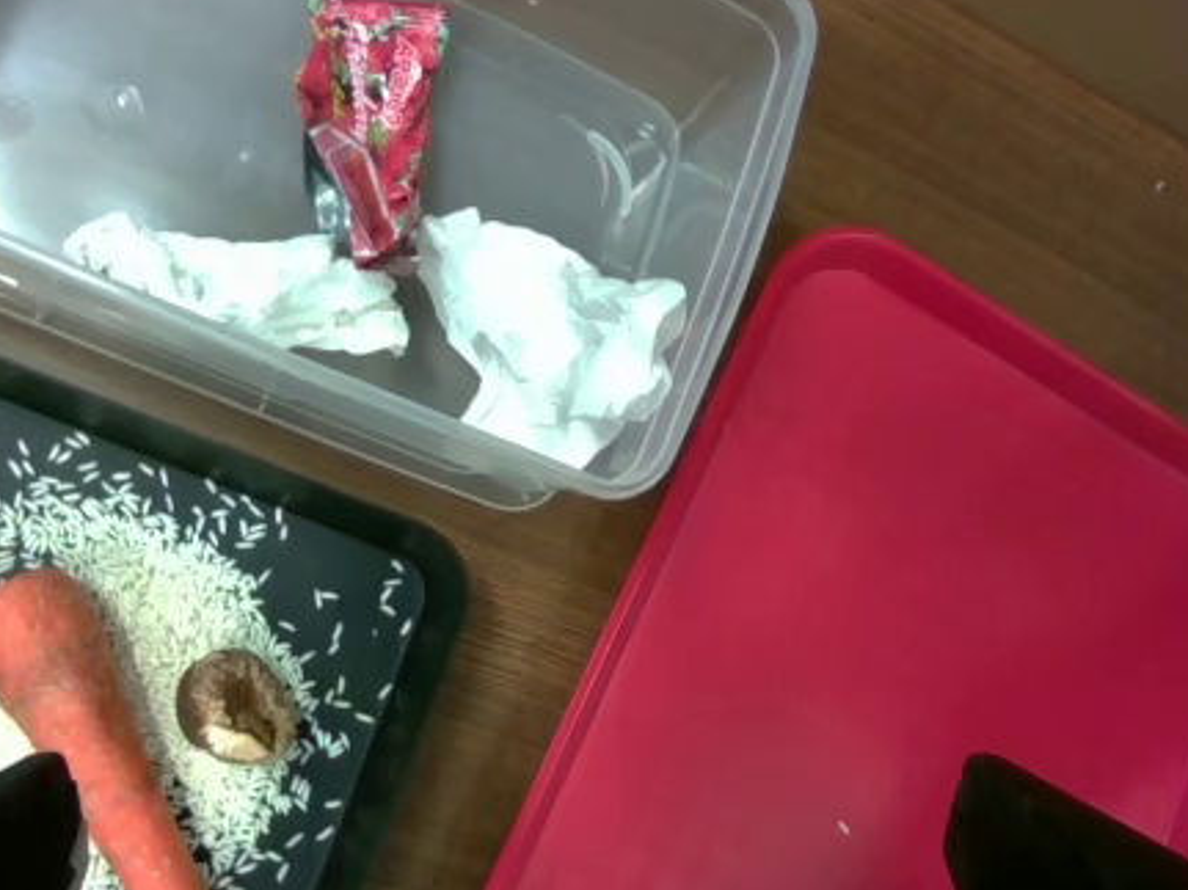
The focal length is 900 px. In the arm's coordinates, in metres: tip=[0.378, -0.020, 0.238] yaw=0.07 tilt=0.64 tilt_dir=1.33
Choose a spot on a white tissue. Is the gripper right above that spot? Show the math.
White tissue: at (560, 332)
Going straight down, the gripper lands at: (373, 668)
Gap right in the image ≈ 0.057 m
Gap up in the image ≈ 0.117 m
Image right, in the arm's axes = (cos(yaw), sin(yaw)) = (cos(0.07), sin(0.07)) = (0.998, 0.070)
Image up, in the arm's axes = (-sin(yaw), cos(yaw)) = (-0.070, 0.998)
Move = gap right × image right + gap up × image up = 0.057 × (0.998, 0.070) + 0.117 × (-0.070, 0.998) = (0.049, 0.121) m
New position = tip + move = (0.378, -0.020) + (0.049, 0.121) = (0.427, 0.101) m
Distance to move = √(0.049² + 0.121²) = 0.131 m
Lined up (within 0.02 m)? 0.131 ≥ 0.02, so no
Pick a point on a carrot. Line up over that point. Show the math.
Carrot: at (34, 629)
Going straight down, the gripper lands at: (373, 668)
Gap right in the image ≈ -0.107 m
Gap up in the image ≈ 0.014 m
Image right, in the arm's axes = (cos(yaw), sin(yaw)) = (cos(0.07), sin(0.07)) = (0.998, 0.070)
Image up, in the arm's axes = (-sin(yaw), cos(yaw)) = (-0.070, 0.998)
Move = gap right × image right + gap up × image up = -0.107 × (0.998, 0.070) + 0.014 × (-0.070, 0.998) = (-0.108, 0.006) m
New position = tip + move = (0.378, -0.020) + (-0.108, 0.006) = (0.270, -0.014) m
Distance to move = √((-0.108)² + 0.006²) = 0.108 m
Lined up before moving (within 0.02 m)? 0.108 ≥ 0.02, so no
